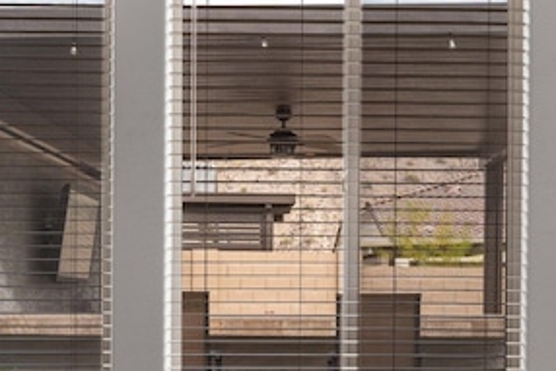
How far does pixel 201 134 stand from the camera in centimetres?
334

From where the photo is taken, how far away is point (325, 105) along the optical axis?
334cm

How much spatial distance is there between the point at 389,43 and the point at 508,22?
1.36ft

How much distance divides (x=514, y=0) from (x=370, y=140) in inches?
27.2

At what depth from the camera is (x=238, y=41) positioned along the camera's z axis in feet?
11.0

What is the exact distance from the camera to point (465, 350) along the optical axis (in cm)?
323

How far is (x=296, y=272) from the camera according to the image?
332 cm

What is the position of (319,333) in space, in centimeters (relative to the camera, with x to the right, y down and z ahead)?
(15, 52, 330)

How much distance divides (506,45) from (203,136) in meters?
1.09

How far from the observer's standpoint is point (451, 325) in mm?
3238

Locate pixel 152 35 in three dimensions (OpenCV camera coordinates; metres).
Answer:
(-0.42, -0.50, 3.33)

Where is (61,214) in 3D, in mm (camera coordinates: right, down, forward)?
(-743, 104, 3351)

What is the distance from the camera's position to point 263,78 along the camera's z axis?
3333mm

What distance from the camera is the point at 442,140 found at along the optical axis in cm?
329

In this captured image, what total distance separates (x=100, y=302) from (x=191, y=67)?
869mm

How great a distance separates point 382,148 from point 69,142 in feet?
3.53

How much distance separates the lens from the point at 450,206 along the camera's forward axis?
10.7 feet

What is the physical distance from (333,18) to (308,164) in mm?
511
